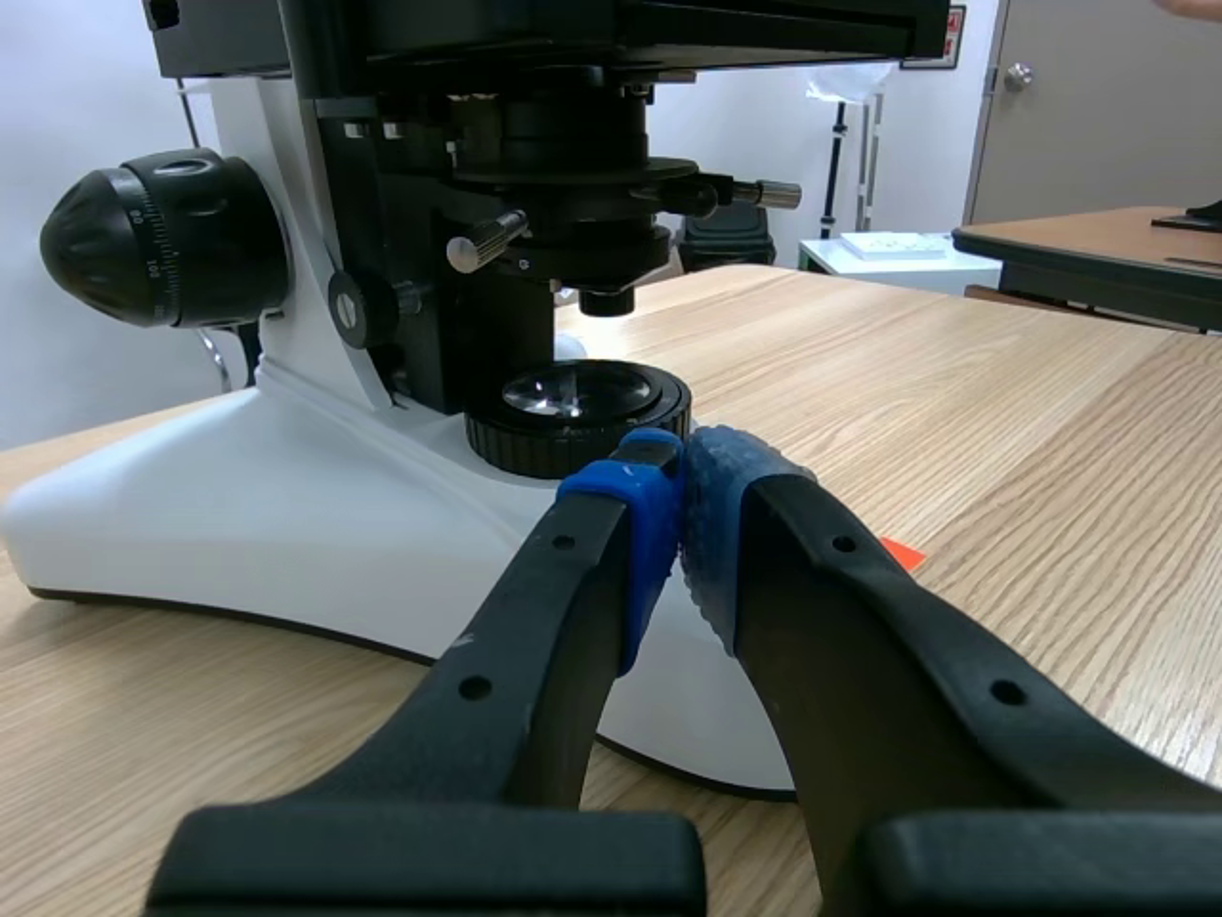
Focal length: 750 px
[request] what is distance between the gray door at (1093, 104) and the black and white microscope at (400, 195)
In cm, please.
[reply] 289.7 cm
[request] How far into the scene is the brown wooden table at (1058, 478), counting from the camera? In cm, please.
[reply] 34.2 cm
